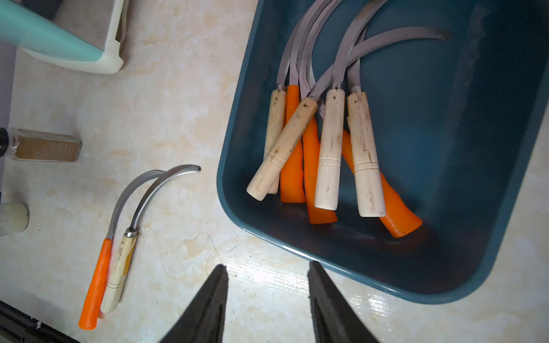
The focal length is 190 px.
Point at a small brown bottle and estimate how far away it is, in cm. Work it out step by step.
Pixel: (45, 145)
Endpoints: (42, 161), (45, 132)
Span in pixels = sqrt((45 - 42)^2 + (161 - 132)^2) = 29 px
True span ≈ 4.9 cm
Depth = focal length * true span / span in pixels = 190 * 4.9 / 29 = 32.1 cm
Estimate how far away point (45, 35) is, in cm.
26.0
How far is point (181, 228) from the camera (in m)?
0.314
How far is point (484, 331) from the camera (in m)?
0.203
